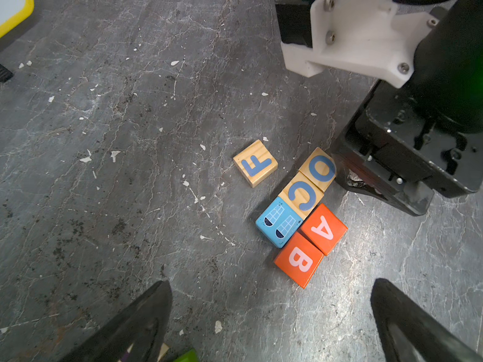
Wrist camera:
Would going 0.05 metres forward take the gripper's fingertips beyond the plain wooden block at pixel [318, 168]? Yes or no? no
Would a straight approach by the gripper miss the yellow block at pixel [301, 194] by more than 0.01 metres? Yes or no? yes
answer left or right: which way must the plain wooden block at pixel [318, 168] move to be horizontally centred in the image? left
